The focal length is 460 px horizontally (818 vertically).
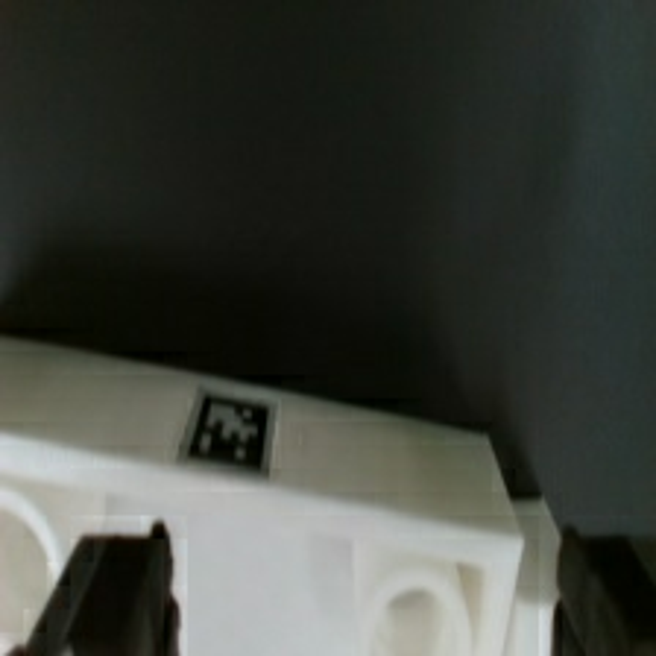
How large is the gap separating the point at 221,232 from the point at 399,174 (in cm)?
5.5

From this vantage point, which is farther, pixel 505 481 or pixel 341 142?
pixel 505 481

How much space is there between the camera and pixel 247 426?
0.135 m

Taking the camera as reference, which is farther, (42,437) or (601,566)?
(42,437)

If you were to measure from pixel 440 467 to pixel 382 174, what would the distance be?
0.172 ft

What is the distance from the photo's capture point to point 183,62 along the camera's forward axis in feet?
0.425

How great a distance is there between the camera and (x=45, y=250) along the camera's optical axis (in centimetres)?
14.0

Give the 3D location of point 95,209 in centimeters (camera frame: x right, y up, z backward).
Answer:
(-7.0, 1.9, -13.8)

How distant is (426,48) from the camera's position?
130 millimetres

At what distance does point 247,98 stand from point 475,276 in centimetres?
7.5

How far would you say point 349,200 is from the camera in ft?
0.454

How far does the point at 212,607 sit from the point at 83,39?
111 millimetres

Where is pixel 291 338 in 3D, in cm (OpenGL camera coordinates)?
(-1.3, -0.3, -14.7)

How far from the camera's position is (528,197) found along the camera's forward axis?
0.456ft

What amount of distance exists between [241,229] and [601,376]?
119 millimetres

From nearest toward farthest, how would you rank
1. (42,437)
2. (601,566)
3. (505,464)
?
1. (601,566)
2. (42,437)
3. (505,464)

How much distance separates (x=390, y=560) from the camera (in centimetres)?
12.6

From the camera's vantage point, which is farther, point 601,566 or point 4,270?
point 4,270

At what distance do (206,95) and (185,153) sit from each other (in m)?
0.012

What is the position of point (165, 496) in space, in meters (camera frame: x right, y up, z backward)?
(-0.043, -0.025, -0.119)

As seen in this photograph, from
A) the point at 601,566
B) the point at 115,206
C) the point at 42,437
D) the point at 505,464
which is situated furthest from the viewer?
the point at 505,464

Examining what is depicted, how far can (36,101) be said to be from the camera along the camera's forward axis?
0.131 metres

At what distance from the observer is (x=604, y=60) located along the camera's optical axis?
13.1cm
